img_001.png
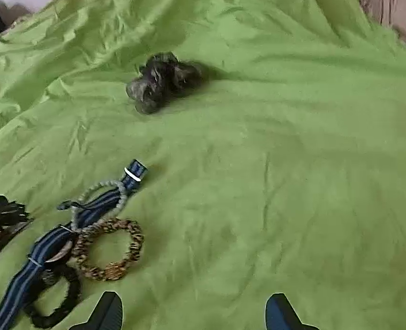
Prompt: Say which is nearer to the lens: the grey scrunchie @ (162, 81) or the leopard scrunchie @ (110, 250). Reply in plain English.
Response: The leopard scrunchie is in front.

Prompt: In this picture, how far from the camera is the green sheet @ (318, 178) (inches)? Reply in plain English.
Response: 9.2 inches from the camera.

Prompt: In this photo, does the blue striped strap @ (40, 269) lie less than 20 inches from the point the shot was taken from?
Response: Yes

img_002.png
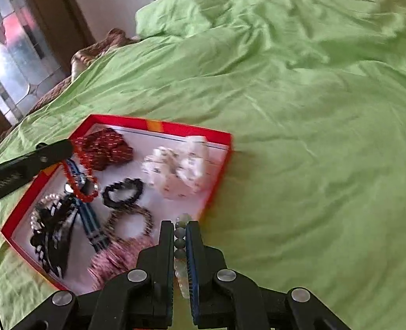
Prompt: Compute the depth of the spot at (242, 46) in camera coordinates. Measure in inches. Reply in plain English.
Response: Its depth is about 18.4 inches.

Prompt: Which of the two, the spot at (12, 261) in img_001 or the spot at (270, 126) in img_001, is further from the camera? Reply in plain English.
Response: The spot at (270, 126) in img_001 is the more distant one.

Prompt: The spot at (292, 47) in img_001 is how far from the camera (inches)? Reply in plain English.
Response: Around 14.4 inches.

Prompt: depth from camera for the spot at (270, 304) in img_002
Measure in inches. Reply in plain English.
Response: Around 2.7 inches.

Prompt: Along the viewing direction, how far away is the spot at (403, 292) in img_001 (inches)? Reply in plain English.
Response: 5.8 inches or so.

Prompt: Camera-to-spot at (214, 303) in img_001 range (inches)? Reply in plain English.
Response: The depth is 6.8 inches.

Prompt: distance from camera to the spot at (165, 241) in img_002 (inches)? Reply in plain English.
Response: About 3.9 inches from the camera.

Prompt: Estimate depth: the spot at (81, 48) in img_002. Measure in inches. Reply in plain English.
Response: It's roughly 39.2 inches from the lens.

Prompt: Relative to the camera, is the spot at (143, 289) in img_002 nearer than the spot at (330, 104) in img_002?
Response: Yes

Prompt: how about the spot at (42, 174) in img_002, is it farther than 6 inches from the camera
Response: Yes

